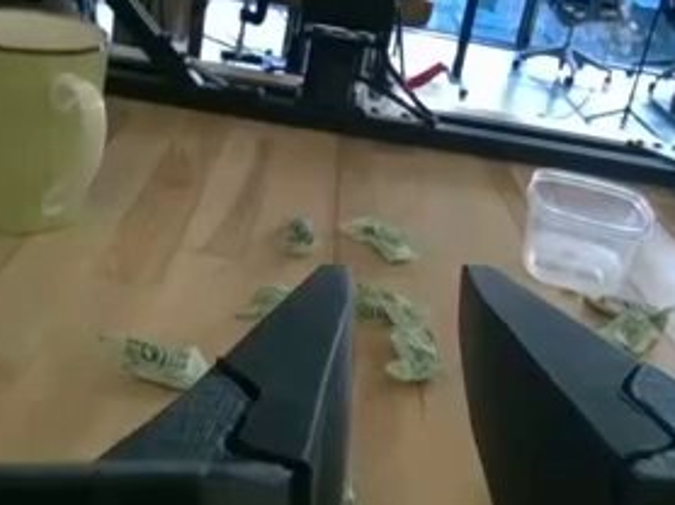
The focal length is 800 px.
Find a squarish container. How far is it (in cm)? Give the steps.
Pixel: (591, 217)
Endpoints: (527, 219), (637, 249)
Size in pixels = √((637 - 527)² + (249 - 219)²) = 114 px
Physical size ≈ 7.3 cm
Depth = focal length × physical size / size in pixels = 800 × 7.3 / 114 = 51.2 cm
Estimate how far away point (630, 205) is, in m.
0.55
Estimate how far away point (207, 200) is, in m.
0.57
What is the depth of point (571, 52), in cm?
408.3
